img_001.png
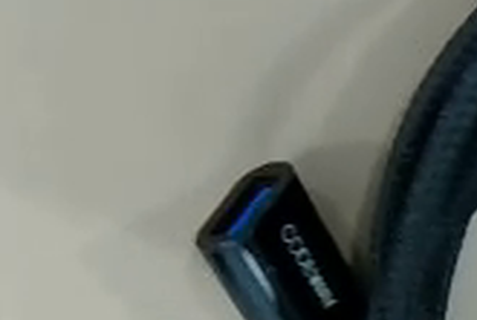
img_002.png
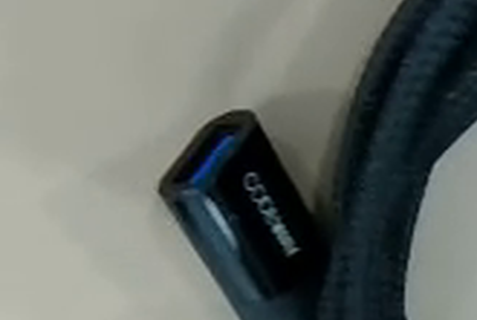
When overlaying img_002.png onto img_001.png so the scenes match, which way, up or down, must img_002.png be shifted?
down
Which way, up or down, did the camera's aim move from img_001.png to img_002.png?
down
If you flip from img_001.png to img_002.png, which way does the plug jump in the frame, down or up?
up
